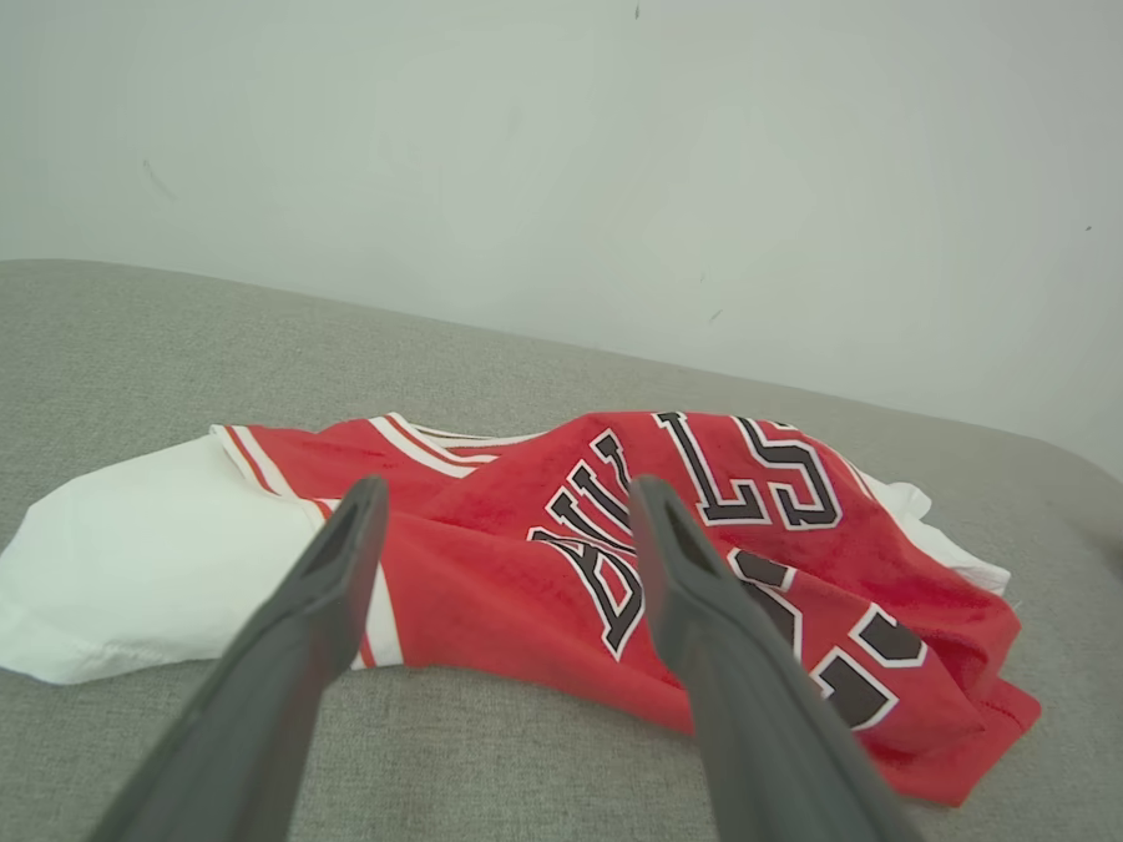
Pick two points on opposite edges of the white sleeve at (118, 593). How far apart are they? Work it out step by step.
Physical size ~ 9.6 cm
Opposite edges: (54, 682), (223, 451)
Size in pixels = sqrt((223 - 54)**2 + (682 - 451)**2) = 286 px
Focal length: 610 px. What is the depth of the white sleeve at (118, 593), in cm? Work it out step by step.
Distance = focal length * physical size / size in pixels = 610 * 9.6 / 286 = 20.5 cm
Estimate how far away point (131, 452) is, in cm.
26.7
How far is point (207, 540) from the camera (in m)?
0.202
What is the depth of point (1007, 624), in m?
0.232
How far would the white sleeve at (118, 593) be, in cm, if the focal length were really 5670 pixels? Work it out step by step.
Distance = focal length * physical size / size in pixels = 5670 * 9.6 / 286 = 190.3 cm
